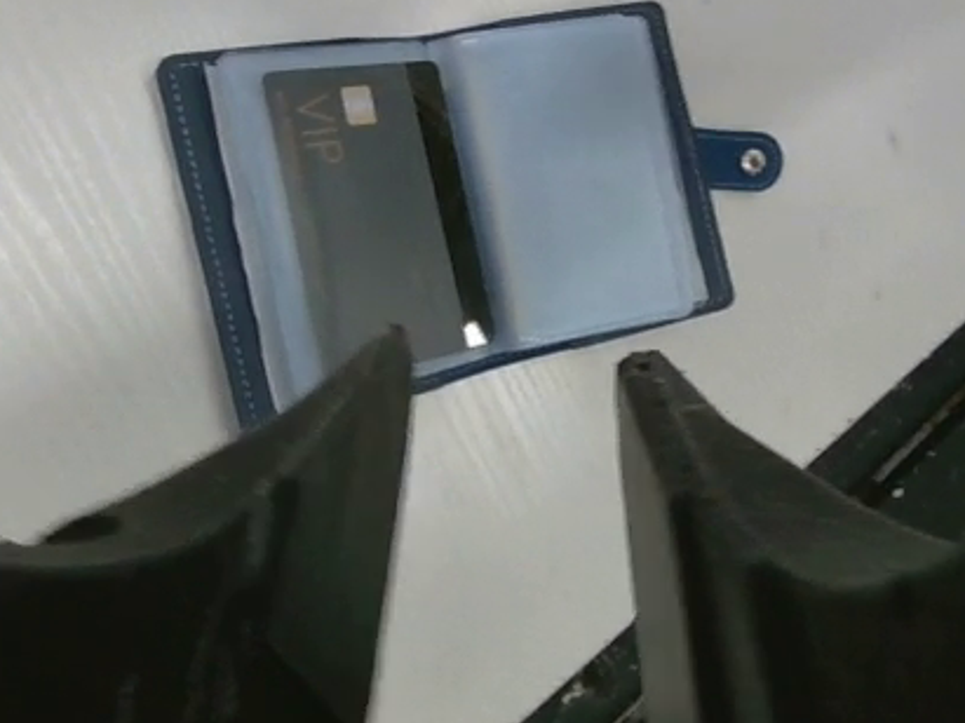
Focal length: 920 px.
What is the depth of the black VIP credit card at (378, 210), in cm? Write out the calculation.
Real size ≈ 4.9 cm
Opposite edges: (295, 227), (463, 193)
Size in the image = √((463 − 295)² + (227 − 193)²) = 171 px
Depth = focal length × real size ÷ size in the image = 920 × 4.9 ÷ 171 = 26.4 cm
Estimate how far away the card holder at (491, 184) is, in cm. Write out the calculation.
Real size ≈ 10.0 cm
Opposite edges: (451, 33), (519, 357)
Size in the image = √((519 − 451)² + (357 − 33)²) = 331 px
Depth = focal length × real size ÷ size in the image = 920 × 10.0 ÷ 331 = 27.8 cm
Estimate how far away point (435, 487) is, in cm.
26.8
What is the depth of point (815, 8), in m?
0.369
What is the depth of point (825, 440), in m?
0.349
